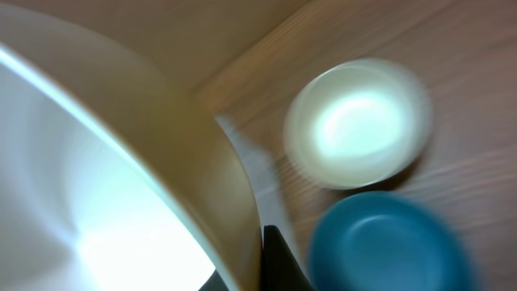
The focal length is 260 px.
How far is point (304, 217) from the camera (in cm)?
40.8
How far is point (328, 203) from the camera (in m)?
0.392
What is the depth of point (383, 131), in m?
0.370
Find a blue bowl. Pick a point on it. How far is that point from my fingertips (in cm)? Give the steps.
Where the fingertips would meet: at (255, 240), depth: about 9.5 cm
Blue bowl: at (384, 247), depth: about 33.6 cm
Forward = object depth - fingertip depth = 33.6 - 9.5 = 24.1 cm
Right of the fingertips: about 16.6 cm
Down from the fingertips: about 9.9 cm
Straight-line distance = sqrt(forward^2 + right^2 + down^2) = sqrt(24.1^2 + 16.6^2 + 9.9^2) = 30.9 cm
